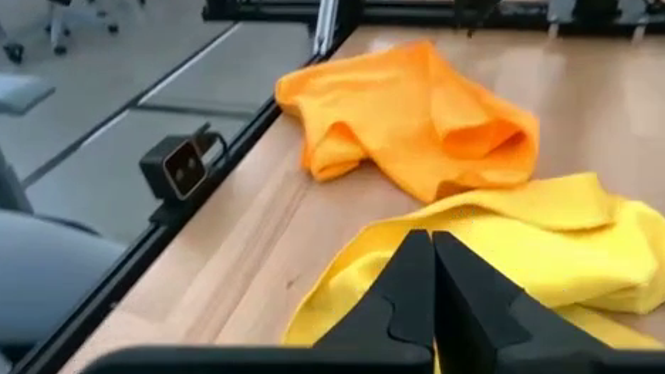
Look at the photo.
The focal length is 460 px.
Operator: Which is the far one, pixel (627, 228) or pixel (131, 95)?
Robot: Pixel (131, 95).
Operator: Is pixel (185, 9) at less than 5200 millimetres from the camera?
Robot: Yes.
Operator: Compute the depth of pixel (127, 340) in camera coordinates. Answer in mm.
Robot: 330 millimetres.
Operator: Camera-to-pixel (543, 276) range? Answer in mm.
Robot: 272 millimetres.
